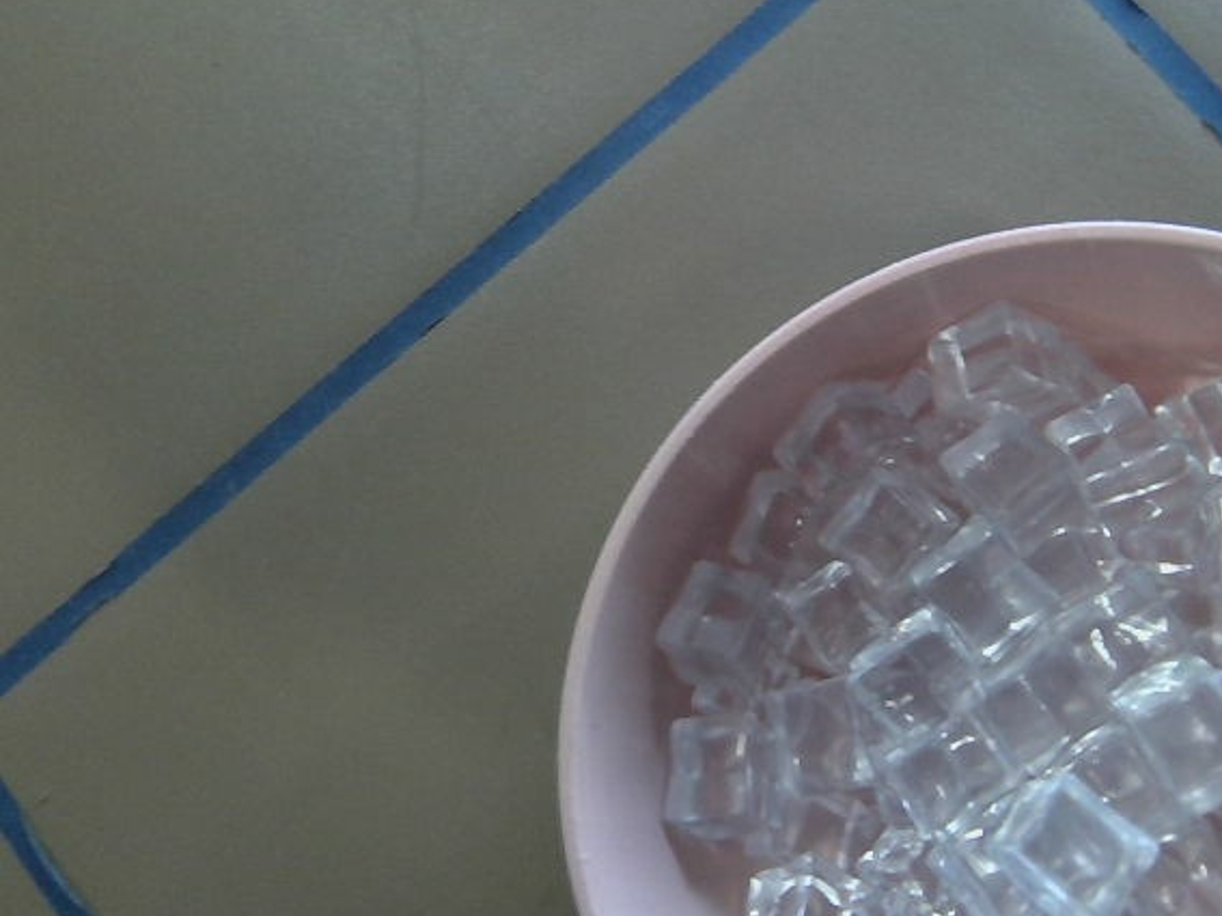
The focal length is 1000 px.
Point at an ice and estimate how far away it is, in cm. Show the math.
Position in the image: (802, 899)
Endpoints: (746, 905), (850, 905)
Size in the image = 850 - 746 = 104 px
True size ≈ 2.4 cm
Distance from the camera = focal length · true size / size in the image = 1000 · 2.4 / 104 = 23.1 cm
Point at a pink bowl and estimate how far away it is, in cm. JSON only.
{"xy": [1167, 302], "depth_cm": 20.8}
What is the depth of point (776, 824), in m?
0.233
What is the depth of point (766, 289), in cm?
29.1
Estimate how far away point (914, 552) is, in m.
0.229
